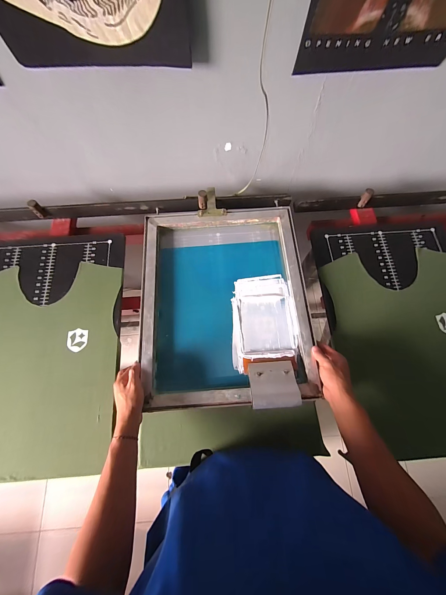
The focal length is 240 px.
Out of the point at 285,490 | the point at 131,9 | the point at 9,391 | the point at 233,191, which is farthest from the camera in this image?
the point at 233,191

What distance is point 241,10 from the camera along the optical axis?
426 millimetres

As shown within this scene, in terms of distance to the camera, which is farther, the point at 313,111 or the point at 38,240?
the point at 38,240

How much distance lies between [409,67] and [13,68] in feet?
2.668

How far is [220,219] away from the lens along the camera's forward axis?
711 millimetres

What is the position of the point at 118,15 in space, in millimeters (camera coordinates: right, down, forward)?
(-173, -469, 407)

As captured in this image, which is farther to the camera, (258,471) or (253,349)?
(253,349)

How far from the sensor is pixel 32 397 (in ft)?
1.890

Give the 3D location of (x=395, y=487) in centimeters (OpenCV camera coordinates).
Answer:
(27.7, 30.6, 39.4)

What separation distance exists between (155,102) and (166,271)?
0.407m

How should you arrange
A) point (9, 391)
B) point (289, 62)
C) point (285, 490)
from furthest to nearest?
point (9, 391) → point (289, 62) → point (285, 490)

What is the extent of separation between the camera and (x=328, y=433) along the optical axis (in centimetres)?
56.3

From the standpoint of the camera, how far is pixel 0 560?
125.3 cm

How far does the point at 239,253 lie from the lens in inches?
27.33

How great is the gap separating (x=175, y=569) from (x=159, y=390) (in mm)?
340

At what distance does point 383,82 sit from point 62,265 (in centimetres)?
93.4

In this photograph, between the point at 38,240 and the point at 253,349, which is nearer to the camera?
the point at 253,349

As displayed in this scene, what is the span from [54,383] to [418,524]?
742 millimetres

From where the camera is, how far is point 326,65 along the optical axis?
0.496m

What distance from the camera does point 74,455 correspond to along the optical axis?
1.792 feet

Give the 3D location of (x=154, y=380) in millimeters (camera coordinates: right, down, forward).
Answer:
(-161, 193, 572)

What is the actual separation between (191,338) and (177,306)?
9.3 cm

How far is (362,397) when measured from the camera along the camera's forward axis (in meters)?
0.646
